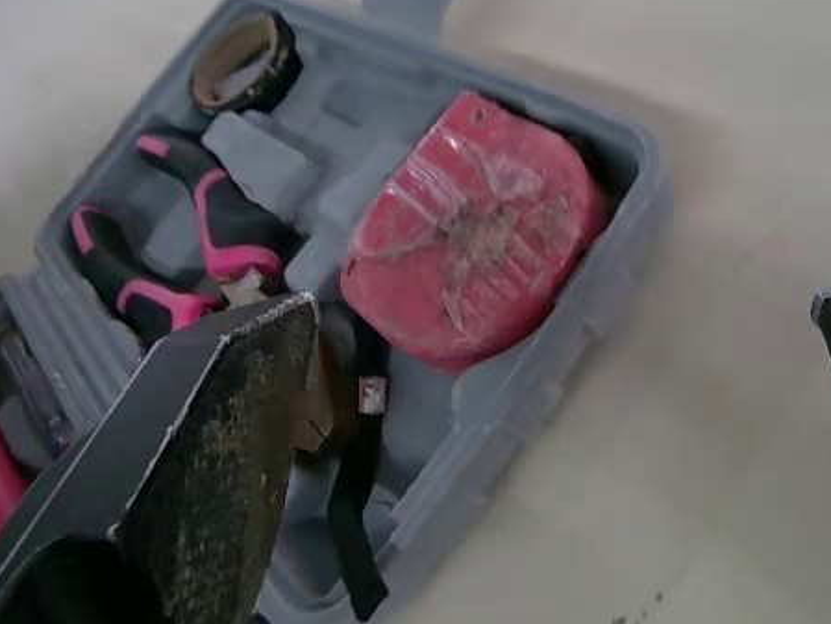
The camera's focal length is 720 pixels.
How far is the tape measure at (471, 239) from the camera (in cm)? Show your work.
Real size ≈ 5.7 cm
Edge pixels: (402, 347), (545, 126)
Apparent size = √((545 − 402)² + (347 − 126)²) = 263 px
Depth = focal length × real size ÷ apparent size = 720 × 5.7 ÷ 263 = 15.6 cm
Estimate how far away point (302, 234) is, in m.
0.20
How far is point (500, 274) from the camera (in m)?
0.14
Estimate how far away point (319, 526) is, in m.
0.15
